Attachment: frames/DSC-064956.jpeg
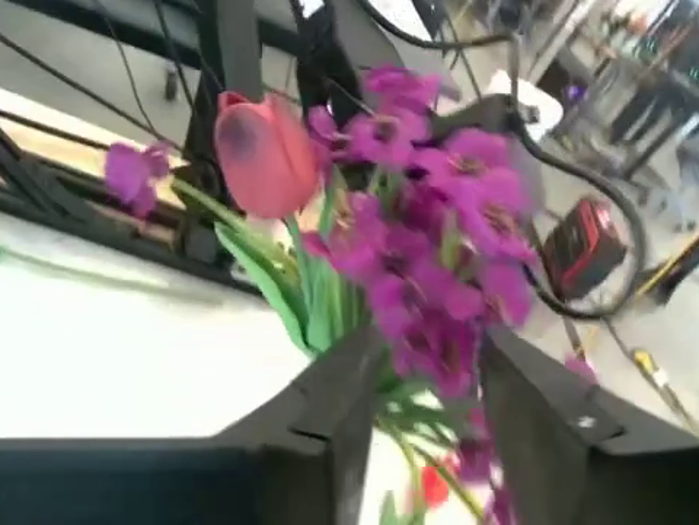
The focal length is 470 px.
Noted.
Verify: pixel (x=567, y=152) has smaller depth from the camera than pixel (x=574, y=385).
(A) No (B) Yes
A
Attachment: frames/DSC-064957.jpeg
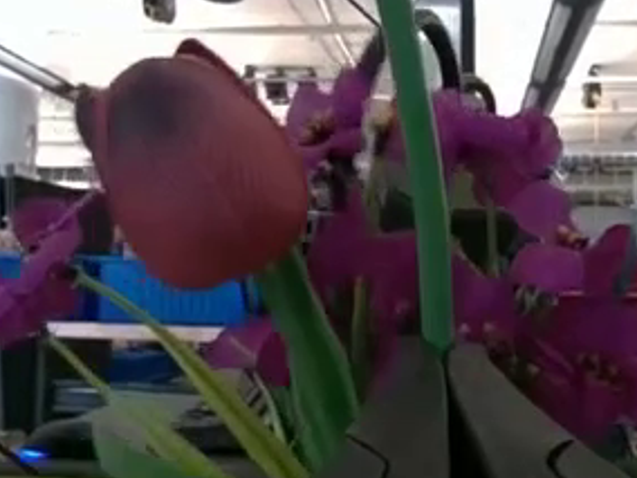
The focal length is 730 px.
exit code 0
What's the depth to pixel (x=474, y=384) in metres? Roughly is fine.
0.1 meters
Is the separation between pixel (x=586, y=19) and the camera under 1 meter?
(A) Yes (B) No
B
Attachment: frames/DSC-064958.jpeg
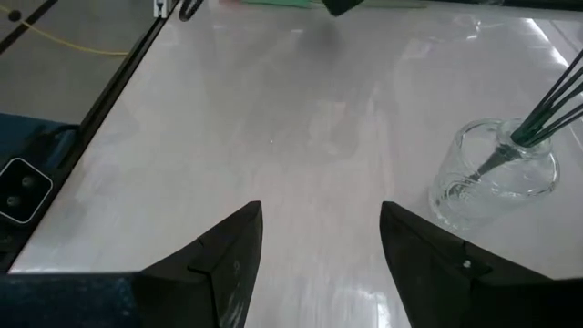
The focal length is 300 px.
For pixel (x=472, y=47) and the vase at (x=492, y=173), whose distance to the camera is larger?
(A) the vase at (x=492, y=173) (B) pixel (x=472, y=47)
B
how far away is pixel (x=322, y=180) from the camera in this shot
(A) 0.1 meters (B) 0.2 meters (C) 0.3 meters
C
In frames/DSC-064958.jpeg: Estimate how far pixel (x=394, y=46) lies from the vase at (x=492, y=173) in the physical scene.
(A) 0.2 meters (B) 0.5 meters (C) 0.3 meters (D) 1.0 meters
C
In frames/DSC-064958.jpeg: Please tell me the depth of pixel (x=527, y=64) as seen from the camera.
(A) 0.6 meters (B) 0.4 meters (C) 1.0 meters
B
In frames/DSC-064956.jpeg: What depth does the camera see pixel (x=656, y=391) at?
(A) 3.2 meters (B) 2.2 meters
B
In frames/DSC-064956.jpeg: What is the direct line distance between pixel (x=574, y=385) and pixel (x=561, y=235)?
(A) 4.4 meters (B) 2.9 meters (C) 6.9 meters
B
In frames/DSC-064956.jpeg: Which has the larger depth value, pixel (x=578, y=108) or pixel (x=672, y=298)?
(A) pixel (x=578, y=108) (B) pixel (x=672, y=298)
A
